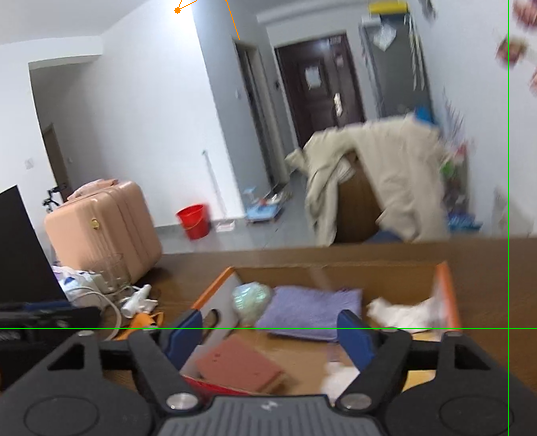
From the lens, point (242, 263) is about 62.7 cm away.
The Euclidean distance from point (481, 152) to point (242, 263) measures 142.2 cm.
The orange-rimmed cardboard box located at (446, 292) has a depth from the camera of 28.8 cm.
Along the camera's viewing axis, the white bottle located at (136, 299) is 53.2 cm out.
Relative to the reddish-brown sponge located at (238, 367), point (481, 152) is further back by 94.8 cm.
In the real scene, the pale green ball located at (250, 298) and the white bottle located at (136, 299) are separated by 27.1 cm, point to point.
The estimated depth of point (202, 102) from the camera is 263.3 cm.
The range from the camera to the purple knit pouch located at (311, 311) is 37.6 cm.
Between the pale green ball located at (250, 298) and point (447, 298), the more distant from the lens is the pale green ball located at (250, 298).
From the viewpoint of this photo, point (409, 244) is 53.6 cm away.
